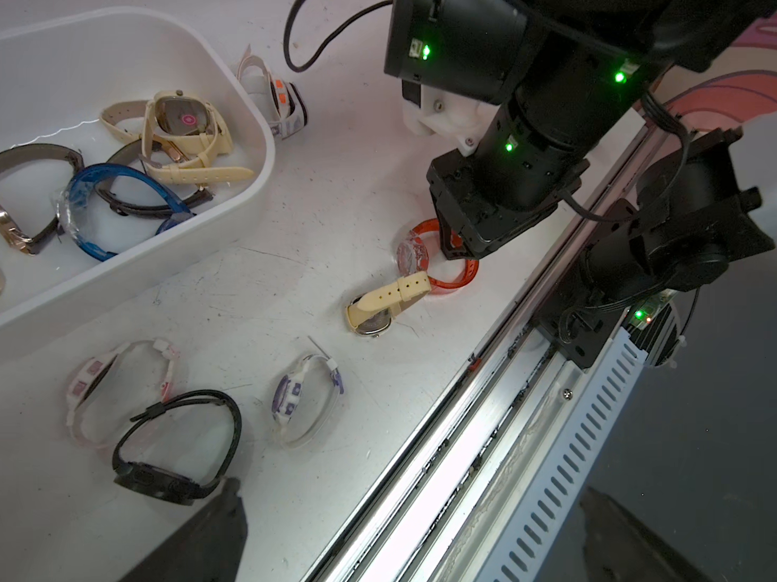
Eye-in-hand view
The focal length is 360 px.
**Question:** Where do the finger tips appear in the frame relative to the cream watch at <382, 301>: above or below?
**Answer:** The finger tips appear below the cream watch at <382, 301> in the frame.

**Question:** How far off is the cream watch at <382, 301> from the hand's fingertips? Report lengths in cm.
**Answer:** 16.7 cm in a straight line.

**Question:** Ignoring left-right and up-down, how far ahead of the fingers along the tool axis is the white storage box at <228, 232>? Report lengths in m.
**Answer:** Around 0.194 m to go.

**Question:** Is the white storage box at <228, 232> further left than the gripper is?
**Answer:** yes

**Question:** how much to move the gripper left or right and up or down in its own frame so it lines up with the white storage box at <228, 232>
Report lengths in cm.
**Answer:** You'd move 13.0 cm left and 2.0 cm up.

